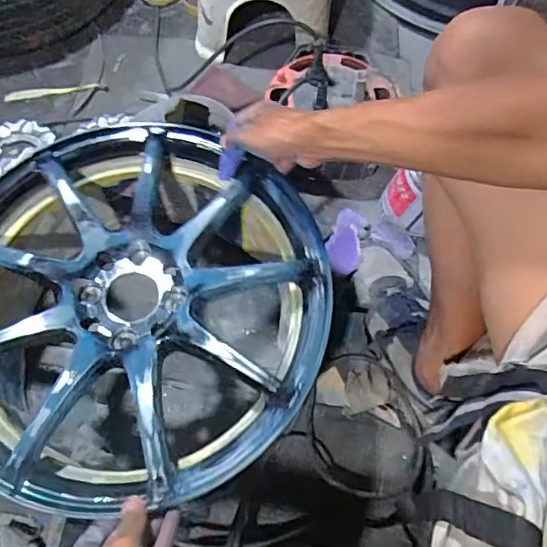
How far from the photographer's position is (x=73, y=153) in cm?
63.3

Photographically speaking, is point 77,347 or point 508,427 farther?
point 77,347

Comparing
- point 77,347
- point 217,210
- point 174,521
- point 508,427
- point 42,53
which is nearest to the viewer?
point 508,427

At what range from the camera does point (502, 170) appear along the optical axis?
40.4 cm

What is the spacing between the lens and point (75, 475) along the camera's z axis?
51.8 cm

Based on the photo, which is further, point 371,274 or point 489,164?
point 371,274

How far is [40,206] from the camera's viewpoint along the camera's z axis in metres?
0.64

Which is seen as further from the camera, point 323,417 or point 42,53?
point 42,53

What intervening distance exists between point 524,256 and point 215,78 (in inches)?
22.44

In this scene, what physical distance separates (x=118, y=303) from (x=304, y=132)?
1.301ft

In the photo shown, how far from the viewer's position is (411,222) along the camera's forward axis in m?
0.79

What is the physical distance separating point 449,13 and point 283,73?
13.62 inches

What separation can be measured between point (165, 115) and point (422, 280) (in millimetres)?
470

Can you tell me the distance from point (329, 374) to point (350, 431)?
0.07 meters

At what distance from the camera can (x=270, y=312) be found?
760 millimetres

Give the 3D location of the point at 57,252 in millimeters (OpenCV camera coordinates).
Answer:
(-303, -29, 724)

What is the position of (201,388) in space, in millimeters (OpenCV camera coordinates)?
(-99, 154, 723)

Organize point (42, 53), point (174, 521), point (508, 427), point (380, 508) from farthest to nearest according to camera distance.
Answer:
point (42, 53) > point (380, 508) > point (174, 521) > point (508, 427)

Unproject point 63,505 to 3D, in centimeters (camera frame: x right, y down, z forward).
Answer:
(-18.8, 20.7, 47.9)

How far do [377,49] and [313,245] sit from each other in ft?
1.77

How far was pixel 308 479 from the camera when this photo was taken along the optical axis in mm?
664

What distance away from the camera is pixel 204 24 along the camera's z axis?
0.86 metres

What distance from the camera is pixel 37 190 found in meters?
0.63
